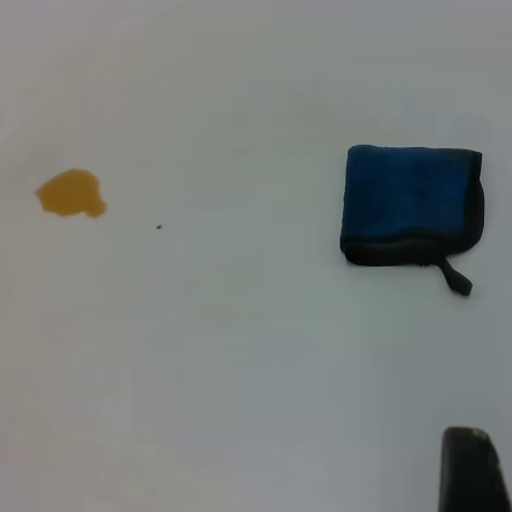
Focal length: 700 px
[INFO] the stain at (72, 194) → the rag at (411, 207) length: 29.5 cm
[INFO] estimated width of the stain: 5.1 cm
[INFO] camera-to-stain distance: 61.6 cm
